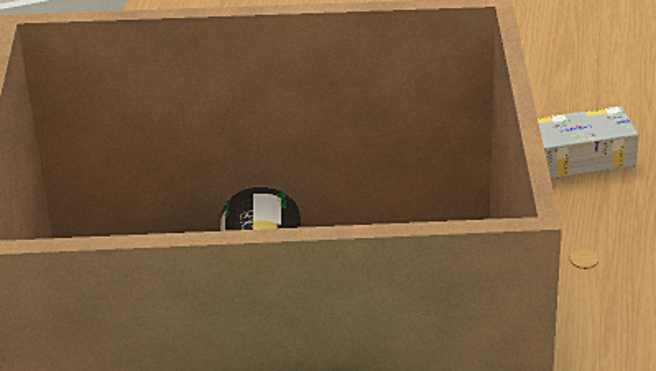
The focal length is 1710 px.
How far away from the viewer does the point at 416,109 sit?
4.593 ft

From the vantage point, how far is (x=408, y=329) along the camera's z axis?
3.812 ft

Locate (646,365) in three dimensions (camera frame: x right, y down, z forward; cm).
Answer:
(24.9, 14.1, 132.6)

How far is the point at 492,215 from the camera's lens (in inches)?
56.77

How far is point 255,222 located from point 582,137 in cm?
32.4

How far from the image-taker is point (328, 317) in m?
1.154

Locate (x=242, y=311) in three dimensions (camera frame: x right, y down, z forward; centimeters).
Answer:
(-5.7, 8.4, 114.8)

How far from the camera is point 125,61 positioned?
136.6 centimetres

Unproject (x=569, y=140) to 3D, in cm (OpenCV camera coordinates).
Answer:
(21.5, -4.0, 151.1)

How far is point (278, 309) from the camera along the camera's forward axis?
3.767ft

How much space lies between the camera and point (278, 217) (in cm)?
138.9

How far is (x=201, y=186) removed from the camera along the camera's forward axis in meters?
1.441

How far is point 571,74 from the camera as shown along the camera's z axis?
65.43 inches
